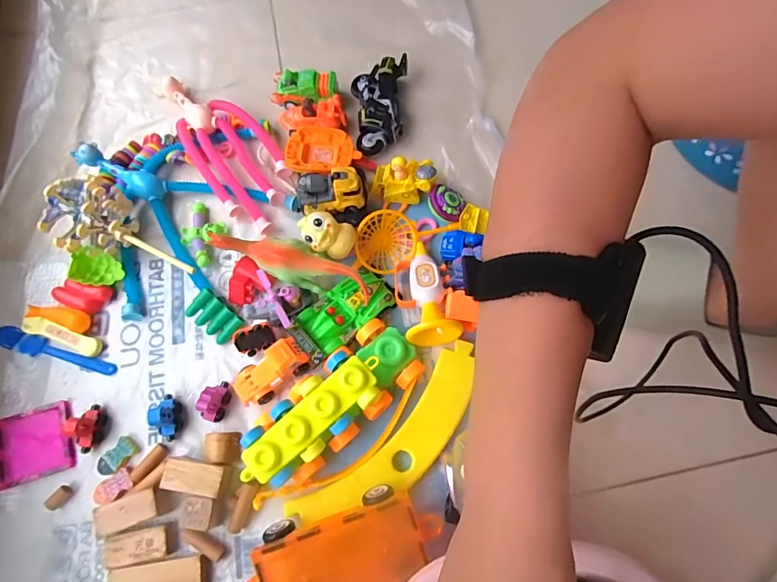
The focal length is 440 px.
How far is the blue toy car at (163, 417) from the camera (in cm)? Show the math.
Opposite edges: (168, 394), (168, 441)
Real size ~ 5.1 cm
Size in the image = 441 - 394 = 47 px
Depth = focal length * real size / size in the image = 440 * 5.1 / 47 = 47.7 cm
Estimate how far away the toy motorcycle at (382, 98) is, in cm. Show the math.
Opposite edges: (379, 62), (378, 154)
Real size ~ 12.8 cm
Size in the image = sqrt((379 - 378)**2 + (154 - 62)**2) = 92 px
Depth = focal length * real size / size in the image = 440 * 12.8 / 92 = 61.2 cm
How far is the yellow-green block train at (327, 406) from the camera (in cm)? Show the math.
Opposite edges: (240, 478), (409, 342)
Real size ~ 22.6 cm
Size in the image = sqrt((409 - 240)**2 + (478 - 342)**2) = 217 px
Depth = focal length * real size / size in the image = 440 * 22.6 / 217 = 45.8 cm
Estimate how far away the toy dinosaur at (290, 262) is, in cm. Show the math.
Opposite edges: (208, 235), (365, 285)
Real size ~ 19.0 cm
Size in the image = sqrt((365 - 208)**2 + (285 - 235)**2) = 165 px
Depth = focal length * real size / size in the image = 440 * 19.0 / 165 = 50.7 cm
